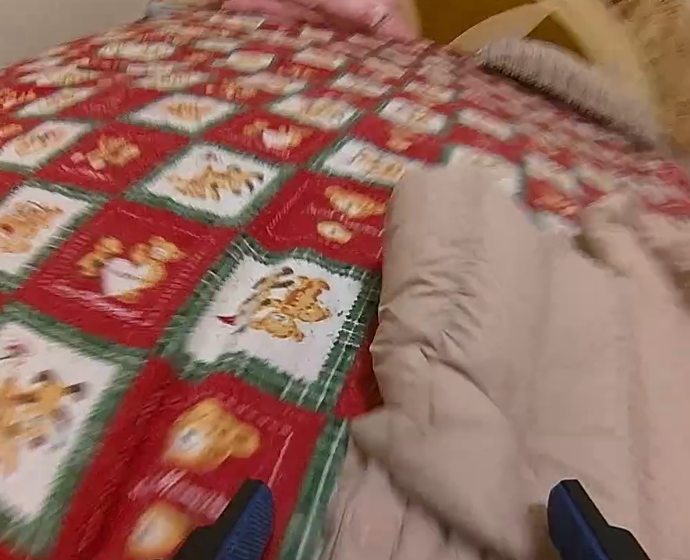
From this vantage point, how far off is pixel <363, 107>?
0.45m or so.
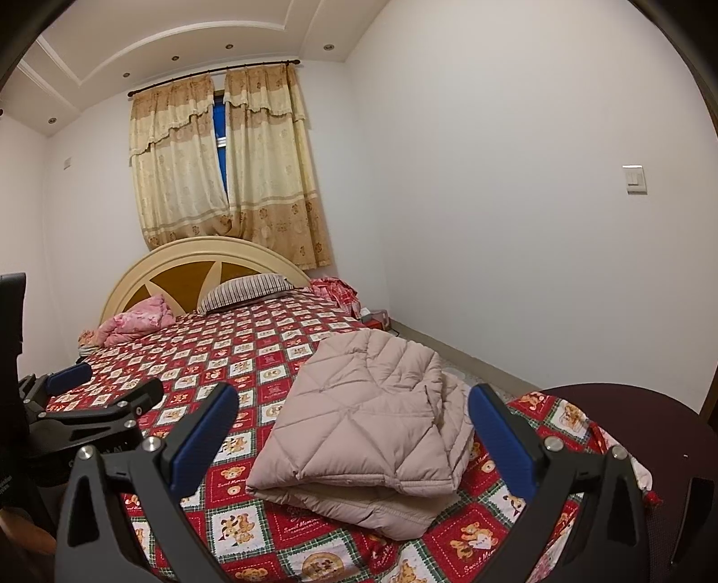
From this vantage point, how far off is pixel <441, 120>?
1.22m or so.
